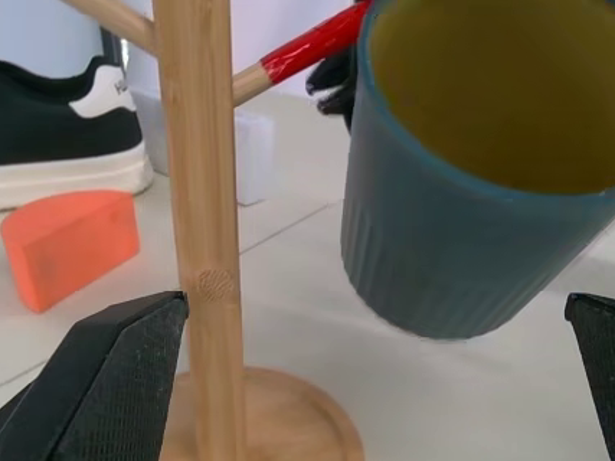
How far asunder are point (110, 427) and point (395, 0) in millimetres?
122

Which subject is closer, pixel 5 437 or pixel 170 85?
pixel 5 437

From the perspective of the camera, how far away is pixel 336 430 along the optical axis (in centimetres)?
26.0

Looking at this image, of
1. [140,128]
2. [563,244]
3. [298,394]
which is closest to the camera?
[563,244]

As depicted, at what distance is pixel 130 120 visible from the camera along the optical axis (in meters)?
0.515

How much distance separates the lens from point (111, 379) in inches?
2.74

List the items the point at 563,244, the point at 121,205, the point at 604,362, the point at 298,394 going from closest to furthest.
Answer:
the point at 604,362 < the point at 563,244 < the point at 298,394 < the point at 121,205

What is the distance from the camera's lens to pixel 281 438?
254 mm

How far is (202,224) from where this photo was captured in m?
0.180

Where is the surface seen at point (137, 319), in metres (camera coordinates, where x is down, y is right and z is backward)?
(0.013, -0.024, -0.082)

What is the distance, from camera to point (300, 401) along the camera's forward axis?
275 mm

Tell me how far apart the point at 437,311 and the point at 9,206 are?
1.391 ft

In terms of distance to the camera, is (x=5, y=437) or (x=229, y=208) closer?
(x=5, y=437)

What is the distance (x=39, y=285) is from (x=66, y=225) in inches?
1.63

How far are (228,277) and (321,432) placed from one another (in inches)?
4.23

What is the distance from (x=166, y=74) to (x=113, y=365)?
0.354 feet

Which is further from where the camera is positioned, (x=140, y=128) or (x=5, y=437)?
(x=140, y=128)

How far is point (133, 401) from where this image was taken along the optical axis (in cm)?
7.5

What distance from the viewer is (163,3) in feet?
0.499

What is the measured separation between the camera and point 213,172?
0.570ft

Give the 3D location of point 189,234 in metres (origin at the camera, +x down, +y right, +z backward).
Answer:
(0.001, -0.037, -0.181)

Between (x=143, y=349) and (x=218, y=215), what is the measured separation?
0.102 m

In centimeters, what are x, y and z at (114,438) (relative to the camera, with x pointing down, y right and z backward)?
(2.6, -2.4, -6.9)
